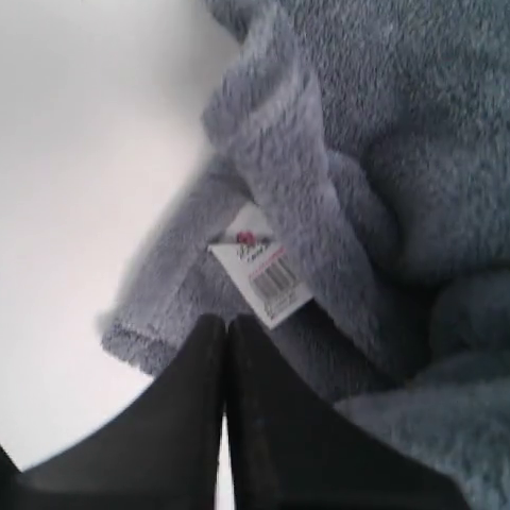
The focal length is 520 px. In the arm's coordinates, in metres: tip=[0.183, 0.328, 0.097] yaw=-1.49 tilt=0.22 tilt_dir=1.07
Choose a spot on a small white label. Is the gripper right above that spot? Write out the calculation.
Small white label: pixel (264, 271)
Going straight down, the gripper lands at: (261, 269)
Offset right in the image ≈ 0.001 m
Offset up in the image ≈ -0.001 m
Image right, in the arm's axes = (cos(yaw), sin(yaw)) = (cos(-1.49), sin(-1.49)) = (0.081, -0.997)
Image up, in the arm's axes = (-sin(yaw), cos(yaw)) = (0.997, 0.081)
Move = offset right * image right + offset up * image up = 0.001 * (0.081, -0.997) + (-0.001) * (0.997, 0.081) = (-0.001, -0.001) m
New position = tip + move = (0.183, 0.328) + (-0.001, -0.001) = (0.182, 0.327) m
Length of the move = sqrt((-0.001)^2 + (-0.001)^2) = 0.001 m
Lined up (within 0.02 m)? 0.001 < 0.02, so yes
